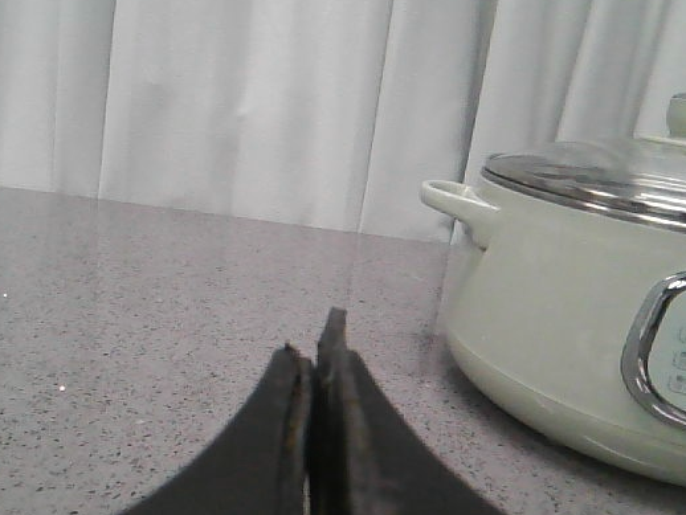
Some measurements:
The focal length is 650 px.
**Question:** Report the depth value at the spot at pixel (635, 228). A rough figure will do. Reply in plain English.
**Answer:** Roughly 12 in.

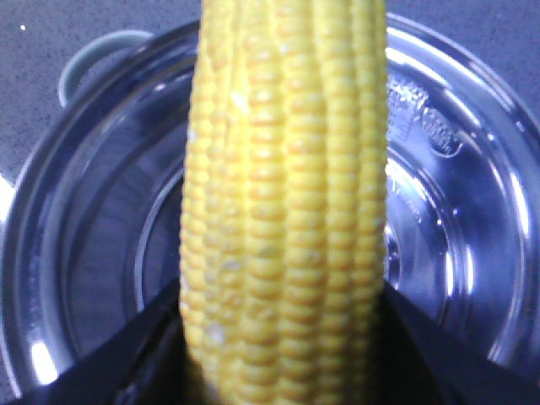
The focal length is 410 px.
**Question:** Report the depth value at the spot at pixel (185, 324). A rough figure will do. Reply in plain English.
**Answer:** Roughly 3 in.

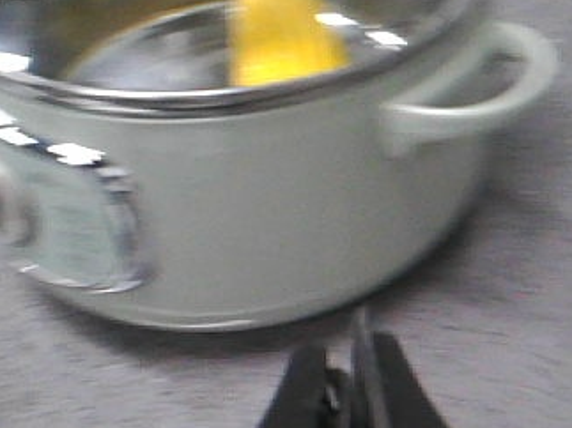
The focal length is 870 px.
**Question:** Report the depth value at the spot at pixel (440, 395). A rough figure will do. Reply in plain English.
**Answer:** Roughly 14 in.

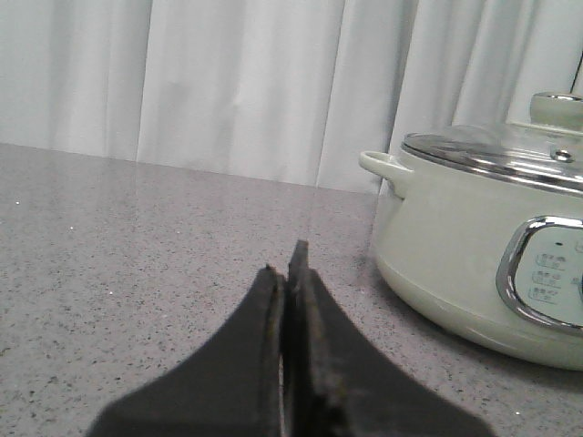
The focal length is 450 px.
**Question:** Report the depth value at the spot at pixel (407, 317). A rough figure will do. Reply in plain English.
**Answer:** Roughly 15 in.

